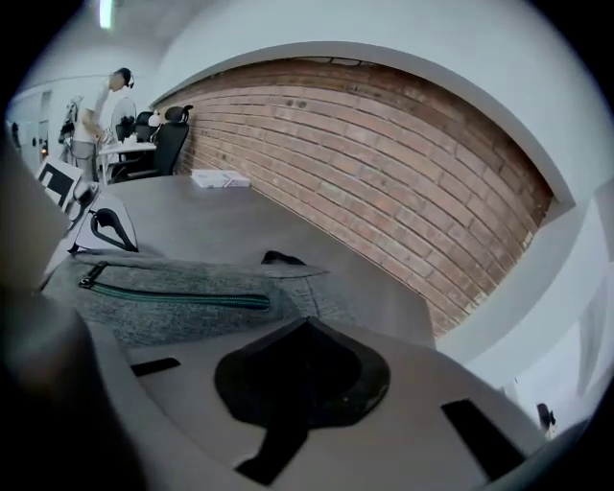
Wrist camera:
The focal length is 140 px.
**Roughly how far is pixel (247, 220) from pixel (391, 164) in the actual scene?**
Somewhere around 503 mm.

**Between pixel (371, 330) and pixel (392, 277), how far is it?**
Around 290 mm.

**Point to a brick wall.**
(385, 182)

